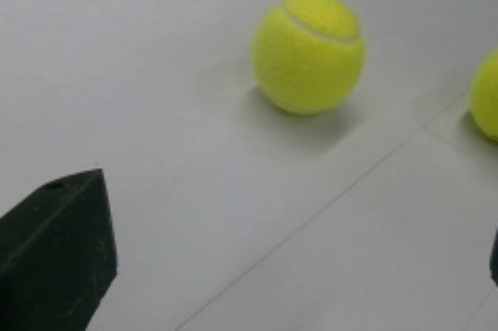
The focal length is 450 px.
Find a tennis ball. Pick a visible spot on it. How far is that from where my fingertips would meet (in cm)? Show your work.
Where the fingertips would meet: pixel (294, 213), depth ~ 10.8 cm
Tennis ball: pixel (307, 40), depth ~ 23.7 cm
Ahead = object depth - fingertip depth = 23.7 - 10.8 = 12.9 cm
Right of the fingertips ~ 1.2 cm
Down from the fingertips ~ -9.7 cm
Total distance = sqrt(ahead**2 + right**2 + down**2) = sqrt(12.9**2 + 1.2**2 + (-9.7)**2) = 16.2 cm
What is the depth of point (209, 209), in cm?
23.2
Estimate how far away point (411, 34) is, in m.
0.37
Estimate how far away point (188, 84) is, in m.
0.29
